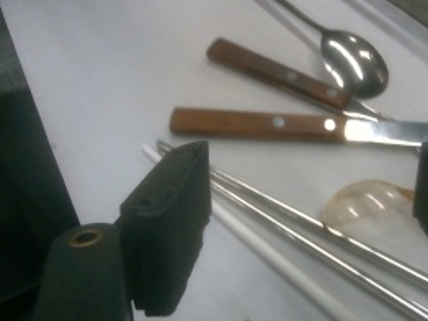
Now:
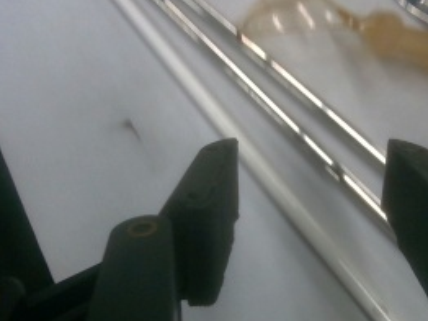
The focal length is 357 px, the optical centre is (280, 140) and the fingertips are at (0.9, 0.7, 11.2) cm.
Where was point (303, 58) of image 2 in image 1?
[380, 233]
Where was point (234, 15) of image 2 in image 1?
[318, 213]
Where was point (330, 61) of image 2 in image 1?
[402, 230]
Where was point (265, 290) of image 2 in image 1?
out of view
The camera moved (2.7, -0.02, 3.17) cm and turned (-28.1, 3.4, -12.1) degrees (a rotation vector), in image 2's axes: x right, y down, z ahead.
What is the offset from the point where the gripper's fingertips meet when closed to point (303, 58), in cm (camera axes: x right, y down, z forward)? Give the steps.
In image 1: (380, 233)
Lens distortion: small
With the camera's turn undone = (380, 233) rotated by (28.1, -3.4, 12.1) degrees = (353, 72)
Parallax in x = 353 - 303 = 50 px
Pixels from centre = 353 - 280 = 73 px
Depth = (focal length * move right - pixels from centre * move ahead) / parallax = (357 * 2.7 - 73 * 3.17) / 50 = (963.9 - 231.41) / 50 = 732.49 / 50 = 14.6 cm
Right of the camera = (x - centre x) * depth / focal length = (303 - 280) * 14.6 / 357 = 0.9 cm
Down from the camera = (y - centre y) * depth / focal length = (58 - 140) * 14.6 / 357 = -3.4 cm
From the fingertips = (right, down, depth) - fingertips = (0.9, -3.4, 14.6) - (0.9, 0.7, 11.2) = (0.0, -4.1, 3.4) cm
Between the fingers? no
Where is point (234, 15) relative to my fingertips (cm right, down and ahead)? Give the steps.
In image 1: (318, 213)
Lens distortion: small
With the camera's turn undone = (318, 213) rotated by (28.1, -3.4, 12.1) degrees = (300, 40)
Parallax in x = 300 - 234 = 66 px
Pixels from centre = 300 - 280 = 20 px
Depth = (focal length * move right - pixels from centre * move ahead) / parallax = (357 * 2.7 - 20 * 3.17) / 66 = (963.9 - 63.4) / 66 = 900.5 / 66 = 13.6 cm
Right of the camera = (x - centre x) * depth / focal length = (234 - 280) * 13.6 / 357 = -1.8 cm
Down from the camera = (y - centre y) * depth / focal length = (15 - 140) * 13.6 / 357 = -4.8 cm
From the fingertips = (right, down, depth) - fingertips = (-1.8, -4.8, 13.6) - (0.9, 0.7, 11.2) = (-2.7, -5.5, 2.4) cm
Between the fingers? no
